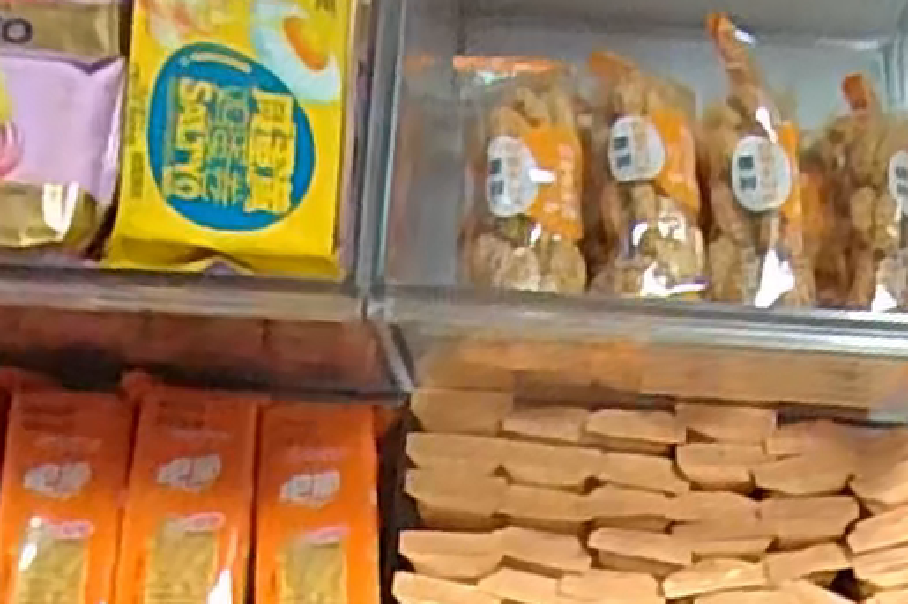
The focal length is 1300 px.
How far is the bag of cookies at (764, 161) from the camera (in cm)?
56.4
